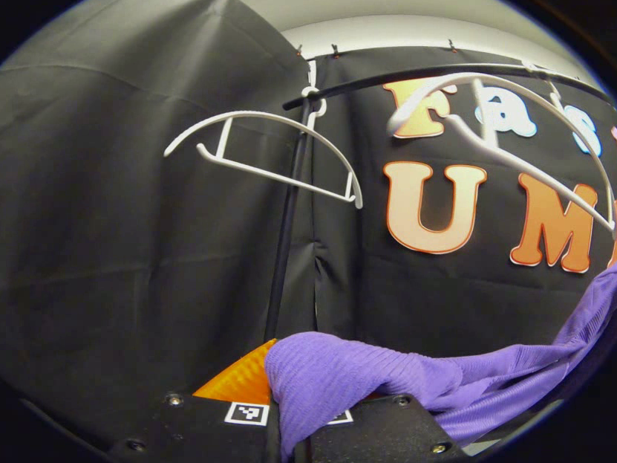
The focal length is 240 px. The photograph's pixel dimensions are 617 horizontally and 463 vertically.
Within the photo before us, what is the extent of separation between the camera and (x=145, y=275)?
352mm

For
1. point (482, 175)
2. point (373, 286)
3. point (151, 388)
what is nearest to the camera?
point (151, 388)

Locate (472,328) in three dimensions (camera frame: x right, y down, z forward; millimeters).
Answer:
(497, 327, 527)

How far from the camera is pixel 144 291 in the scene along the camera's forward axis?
34.8 centimetres

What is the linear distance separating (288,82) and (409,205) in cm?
65.7

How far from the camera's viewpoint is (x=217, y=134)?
479mm

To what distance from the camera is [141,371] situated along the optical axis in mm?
310

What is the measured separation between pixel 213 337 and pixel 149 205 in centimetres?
38.0

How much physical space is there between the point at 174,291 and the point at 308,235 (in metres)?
0.533

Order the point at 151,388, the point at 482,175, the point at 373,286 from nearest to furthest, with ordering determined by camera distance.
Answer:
the point at 151,388, the point at 482,175, the point at 373,286

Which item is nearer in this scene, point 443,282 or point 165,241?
point 165,241

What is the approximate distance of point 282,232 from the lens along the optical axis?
0.341m

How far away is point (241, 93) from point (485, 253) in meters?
0.839

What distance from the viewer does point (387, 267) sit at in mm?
726

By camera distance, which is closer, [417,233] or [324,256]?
[417,233]

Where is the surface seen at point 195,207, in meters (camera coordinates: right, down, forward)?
(-0.234, -0.056, 0.452)

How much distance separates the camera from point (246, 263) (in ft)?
1.958

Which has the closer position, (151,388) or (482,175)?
(151,388)

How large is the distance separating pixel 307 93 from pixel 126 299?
503mm

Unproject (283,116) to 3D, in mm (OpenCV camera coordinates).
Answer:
(-77, -433, 698)

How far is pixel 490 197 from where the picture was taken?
20.47 inches

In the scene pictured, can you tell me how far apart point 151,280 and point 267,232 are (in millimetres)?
365

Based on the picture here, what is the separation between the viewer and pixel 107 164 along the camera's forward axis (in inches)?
10.50
